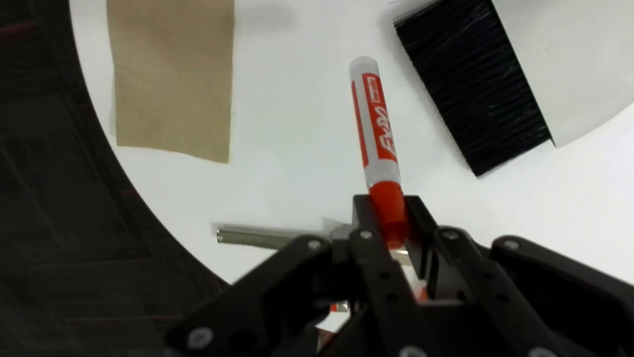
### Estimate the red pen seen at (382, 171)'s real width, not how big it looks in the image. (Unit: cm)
I'd put it at 1.7 centimeters.

